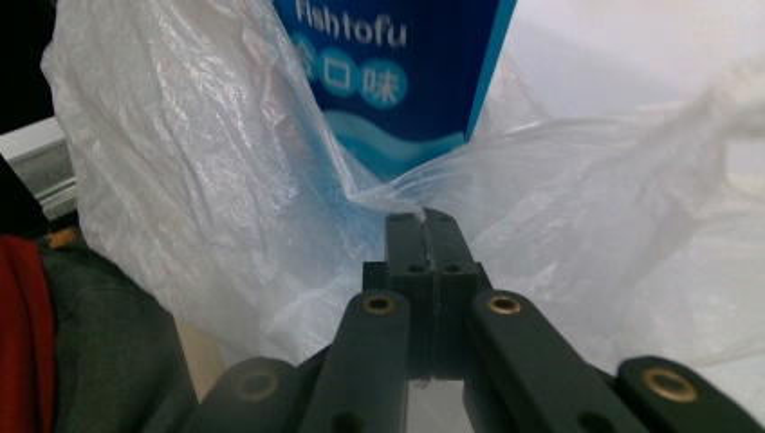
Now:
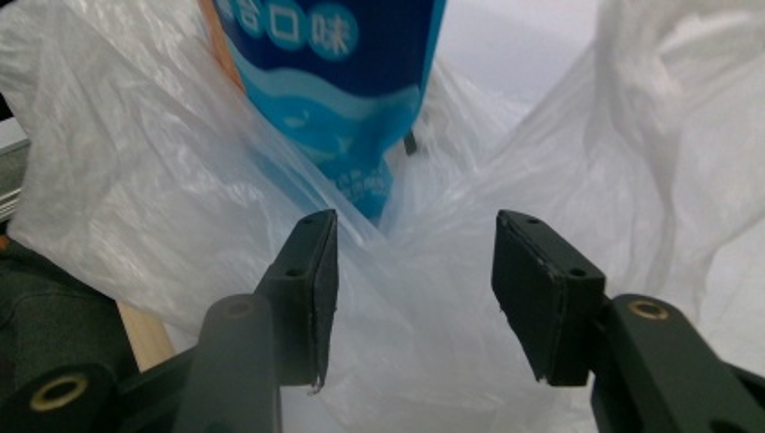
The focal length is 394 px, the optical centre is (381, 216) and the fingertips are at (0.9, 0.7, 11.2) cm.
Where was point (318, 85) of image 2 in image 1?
[366, 128]
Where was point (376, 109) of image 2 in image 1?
[420, 152]
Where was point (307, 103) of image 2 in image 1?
[354, 142]
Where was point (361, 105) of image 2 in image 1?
[407, 148]
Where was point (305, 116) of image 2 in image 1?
[352, 152]
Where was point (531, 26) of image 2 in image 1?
[583, 42]
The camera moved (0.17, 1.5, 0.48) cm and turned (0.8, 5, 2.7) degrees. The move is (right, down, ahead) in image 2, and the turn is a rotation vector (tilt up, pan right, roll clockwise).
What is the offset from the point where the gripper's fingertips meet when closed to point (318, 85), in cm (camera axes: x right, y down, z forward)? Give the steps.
Same point in image 1: (366, 128)
Lens distortion: small
Corrected for the turn = (366, 128) rotated by (-0.8, -5, -2.7) degrees = (327, 135)
Shift in y = 135 - 85 = 50 px
Pixels from centre = 135 - 216 = -81 px
Depth = (focal length * move down - pixels from centre * move ahead) / shift = (394 * 1.5 - (-81) * 0.48) / 50 = (591 - (-38.88)) / 50 = 629.88 / 50 = 12.6 cm
Right of the camera = (x - centre x) * depth / focal length = (318 - 381) * 12.6 / 394 = -2.0 cm
Down from the camera = (y - centre y) * depth / focal length = (85 - 216) * 12.6 / 394 = -4.2 cm
From the fingertips = (right, down, depth) - fingertips = (-2.0, -4.2, 12.6) - (0.9, 0.7, 11.2) = (-2.9, -4.9, 1.4) cm
Between the fingers? no
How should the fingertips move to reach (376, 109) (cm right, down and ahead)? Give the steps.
Same point in image 1: (420, 152)
Lens distortion: small
Corrected for the turn = (420, 152) rotated by (-0.8, -5, -2.7) degrees = (383, 157)
Shift in y = 157 - 109 = 48 px
Pixels from centre = 157 - 216 = -59 px
Depth = (focal length * move down - pixels from centre * move ahead) / shift = (394 * 1.5 - (-59) * 0.48) / 48 = (591 - (-28.32)) / 48 = 619.32 / 48 = 12.9 cm
Right of the camera = (x - centre x) * depth / focal length = (376 - 381) * 12.9 / 394 = -0.2 cm
Down from the camera = (y - centre y) * depth / focal length = (109 - 216) * 12.9 / 394 = -3.5 cm
From the fingertips = (right, down, depth) - fingertips = (-0.2, -3.5, 12.9) - (0.9, 0.7, 11.2) = (-1.1, -4.2, 1.7) cm
Between the fingers? no
